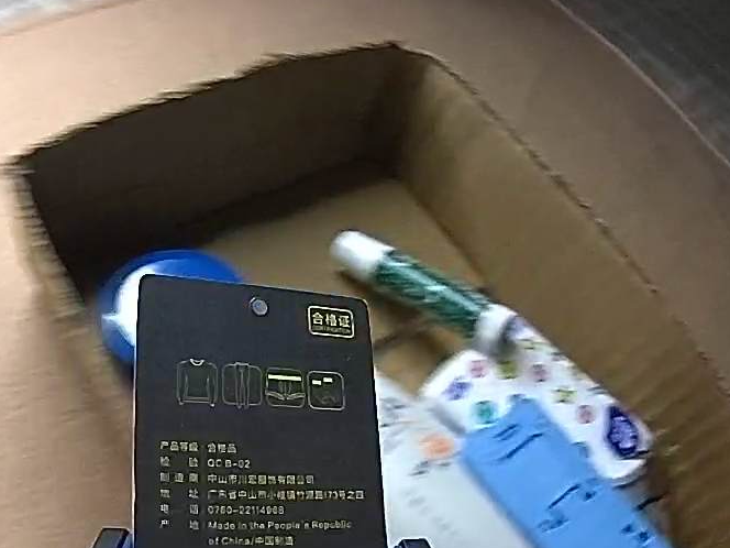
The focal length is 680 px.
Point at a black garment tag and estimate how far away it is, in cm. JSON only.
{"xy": [262, 536], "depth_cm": 11.9}
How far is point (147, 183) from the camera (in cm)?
23.0
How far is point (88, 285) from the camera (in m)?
0.238
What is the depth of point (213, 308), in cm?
13.2
